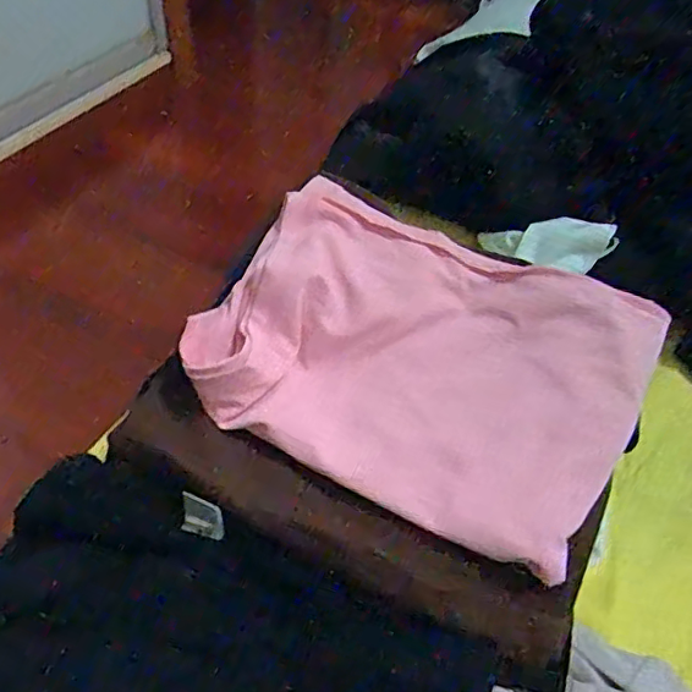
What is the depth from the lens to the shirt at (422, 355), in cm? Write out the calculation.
Edges: (187, 318), (595, 503)
Real size across the view ≈ 30.0 cm
Size in the image = √((595 - 187)² + (503 - 318)²) = 448 px
Focal length ≈ 680 px
Distance = focal length · real size / size in the image = 680 · 30.0 / 448 = 45.5 cm
